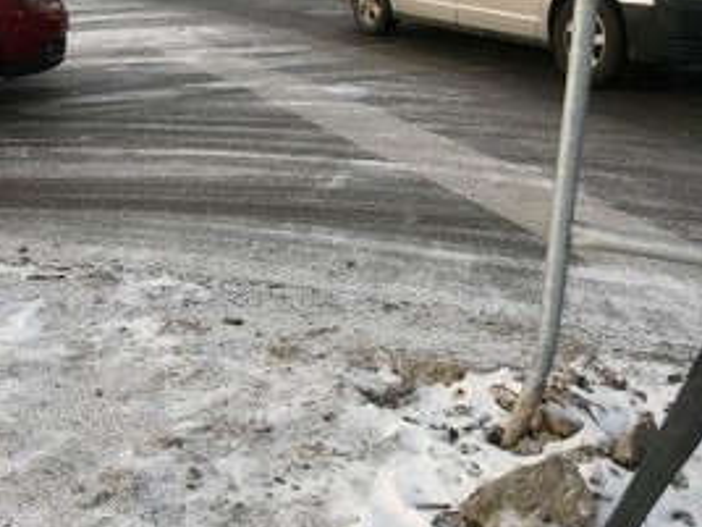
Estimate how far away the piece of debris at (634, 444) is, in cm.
221.5
